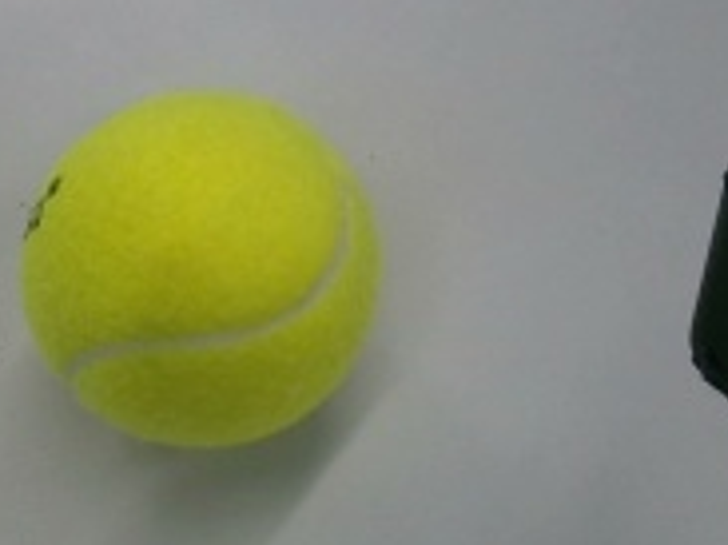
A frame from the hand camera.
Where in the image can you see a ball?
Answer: 204,268
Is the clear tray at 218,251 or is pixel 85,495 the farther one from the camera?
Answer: I don't see the clear tray anywhere in the frame.
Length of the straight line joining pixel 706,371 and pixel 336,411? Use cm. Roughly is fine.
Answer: Just about 10 cm.
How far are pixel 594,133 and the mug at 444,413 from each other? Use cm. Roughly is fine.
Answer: I can't spot any mug.
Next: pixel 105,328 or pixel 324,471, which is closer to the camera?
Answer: Pixel 105,328 is in front.
